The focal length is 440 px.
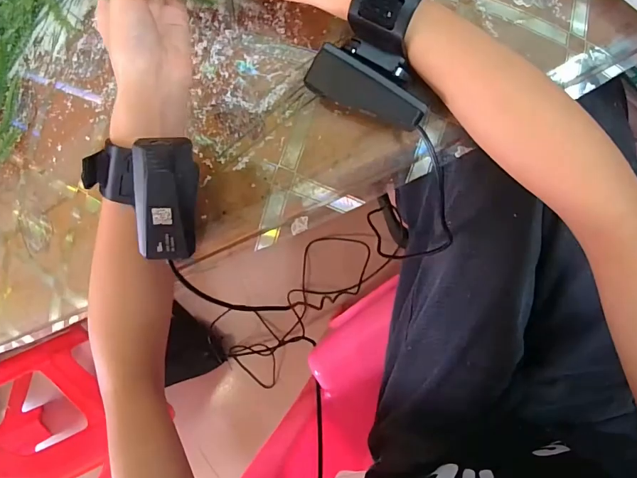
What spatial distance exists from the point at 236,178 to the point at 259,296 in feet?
1.85

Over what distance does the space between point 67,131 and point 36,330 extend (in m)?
0.19

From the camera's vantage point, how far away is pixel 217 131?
292 millimetres

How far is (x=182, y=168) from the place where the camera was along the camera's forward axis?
22.6cm

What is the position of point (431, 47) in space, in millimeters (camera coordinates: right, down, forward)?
(63, -101, 214)

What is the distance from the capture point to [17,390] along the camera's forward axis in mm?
875

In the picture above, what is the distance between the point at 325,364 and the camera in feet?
1.68

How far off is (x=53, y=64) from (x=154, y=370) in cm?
28.8

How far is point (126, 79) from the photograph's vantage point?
0.755ft

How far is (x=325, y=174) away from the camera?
28.3 centimetres

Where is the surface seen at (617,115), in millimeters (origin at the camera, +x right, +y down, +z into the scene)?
(258, -95, 295)

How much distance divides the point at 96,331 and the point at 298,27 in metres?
0.25

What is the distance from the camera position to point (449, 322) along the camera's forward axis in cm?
35.7

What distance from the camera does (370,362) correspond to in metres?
0.51

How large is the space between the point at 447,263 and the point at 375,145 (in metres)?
0.14

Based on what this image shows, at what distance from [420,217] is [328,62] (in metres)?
0.22

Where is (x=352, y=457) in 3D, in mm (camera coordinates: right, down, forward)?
(48, 275, 498)

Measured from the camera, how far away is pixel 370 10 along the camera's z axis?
20.3 cm
